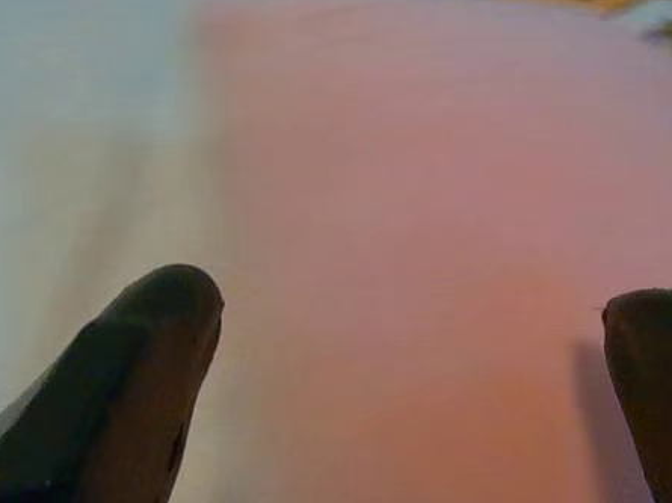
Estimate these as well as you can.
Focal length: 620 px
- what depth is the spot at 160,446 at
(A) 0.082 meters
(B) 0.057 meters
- (A) 0.082 meters
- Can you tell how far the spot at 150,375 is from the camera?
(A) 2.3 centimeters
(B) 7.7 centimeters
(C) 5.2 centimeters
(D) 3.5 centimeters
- (B) 7.7 centimeters
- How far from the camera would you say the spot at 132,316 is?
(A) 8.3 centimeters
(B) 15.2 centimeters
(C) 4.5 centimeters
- (A) 8.3 centimeters
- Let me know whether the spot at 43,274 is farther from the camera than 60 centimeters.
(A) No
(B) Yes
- (A) No
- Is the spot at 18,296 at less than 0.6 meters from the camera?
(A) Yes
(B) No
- (A) Yes
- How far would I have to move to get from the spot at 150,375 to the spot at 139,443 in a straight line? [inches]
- 0.3 inches
